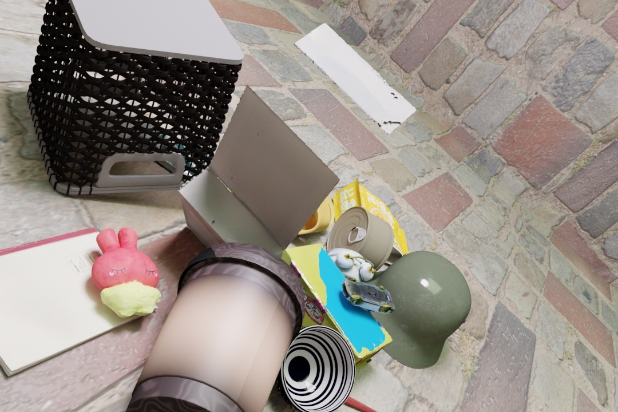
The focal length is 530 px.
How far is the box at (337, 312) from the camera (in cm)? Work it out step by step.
Edges: (285, 250), (369, 361)
True size ~ 23.7 cm
Size in the image = sqrt((369 - 285)**2 + (361 - 250)**2) = 139 px
Distance = focal length * true size / size in the image = 530 * 23.7 / 139 = 90.4 cm
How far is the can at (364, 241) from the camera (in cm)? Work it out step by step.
Edges: (333, 225), (392, 248)
True size ~ 13.1 cm
Size in the image = sqrt((392 - 333)**2 + (248 - 225)**2) = 63 px
Distance = focal length * true size / size in the image = 530 * 13.1 / 63 = 110.2 cm
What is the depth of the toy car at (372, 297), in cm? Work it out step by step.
Edges: (342, 289), (394, 305)
True size ~ 9.3 cm
Size in the image = sqrt((394 - 342)**2 + (305 - 289)**2) = 54 px
Distance = focal length * true size / size in the image = 530 * 9.3 / 54 = 91.3 cm
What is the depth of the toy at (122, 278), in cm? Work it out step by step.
Edges: (126, 227), (126, 317)
True size ~ 11.7 cm
Size in the image = 317 - 227 = 90 px
Distance = focal length * true size / size in the image = 530 * 11.7 / 90 = 68.9 cm
